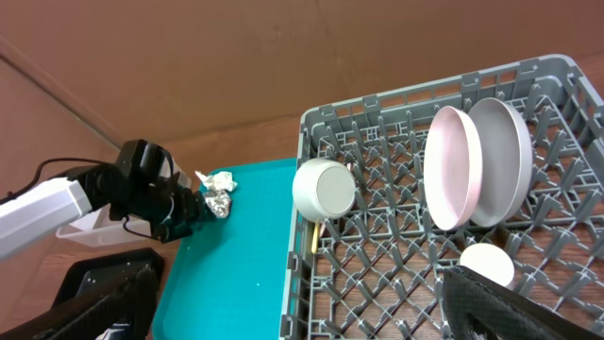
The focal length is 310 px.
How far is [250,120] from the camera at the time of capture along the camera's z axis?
0.893 metres

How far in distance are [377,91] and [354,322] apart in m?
0.517

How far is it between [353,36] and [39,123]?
0.957 m

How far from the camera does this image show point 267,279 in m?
0.587

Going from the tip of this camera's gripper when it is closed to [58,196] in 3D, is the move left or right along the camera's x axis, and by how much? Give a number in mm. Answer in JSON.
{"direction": "left", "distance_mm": 313}

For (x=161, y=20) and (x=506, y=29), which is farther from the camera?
(x=161, y=20)

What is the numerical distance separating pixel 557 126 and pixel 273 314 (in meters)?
0.605

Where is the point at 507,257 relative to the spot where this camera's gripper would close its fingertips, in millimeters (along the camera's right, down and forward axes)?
(250, 72, 270)

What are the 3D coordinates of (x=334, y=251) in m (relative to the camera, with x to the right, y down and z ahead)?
(0.065, 0.154, 0.566)

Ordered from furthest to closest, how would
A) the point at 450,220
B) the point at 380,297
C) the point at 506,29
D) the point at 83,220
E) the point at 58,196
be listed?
the point at 83,220, the point at 506,29, the point at 380,297, the point at 450,220, the point at 58,196

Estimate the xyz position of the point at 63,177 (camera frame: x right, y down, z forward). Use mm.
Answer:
(-333, 12, 428)

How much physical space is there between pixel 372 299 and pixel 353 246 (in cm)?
9.7

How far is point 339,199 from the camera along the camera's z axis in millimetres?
529

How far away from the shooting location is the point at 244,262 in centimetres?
62.8

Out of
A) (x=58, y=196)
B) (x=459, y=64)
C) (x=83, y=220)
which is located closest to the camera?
(x=58, y=196)

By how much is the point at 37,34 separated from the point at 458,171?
99.0 cm

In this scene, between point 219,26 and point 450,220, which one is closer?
point 450,220

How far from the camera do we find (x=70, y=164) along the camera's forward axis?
3.245 ft

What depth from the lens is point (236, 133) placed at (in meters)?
0.896

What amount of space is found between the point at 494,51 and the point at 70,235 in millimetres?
1055

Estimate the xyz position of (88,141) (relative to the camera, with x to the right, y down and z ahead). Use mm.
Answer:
(-737, -95, 1060)

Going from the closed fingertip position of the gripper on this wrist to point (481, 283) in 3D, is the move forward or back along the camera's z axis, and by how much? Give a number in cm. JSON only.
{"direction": "back", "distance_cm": 1.8}

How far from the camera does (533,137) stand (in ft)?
1.748

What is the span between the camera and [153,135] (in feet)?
3.339

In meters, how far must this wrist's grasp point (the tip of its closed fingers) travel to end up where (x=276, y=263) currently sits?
0.529

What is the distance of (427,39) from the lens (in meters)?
0.624

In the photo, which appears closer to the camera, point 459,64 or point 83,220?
point 459,64
